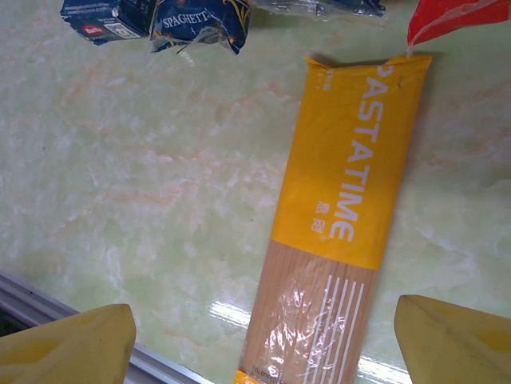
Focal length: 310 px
**Left or right: where is the blue-ended packet near (184, 23) relative to the jaws?**
Left.

**Moving forward 300 millimetres along where it's aimed, does the hand stay short of the blue-ended packet near (184, 23)? Answer yes or no.**
No.

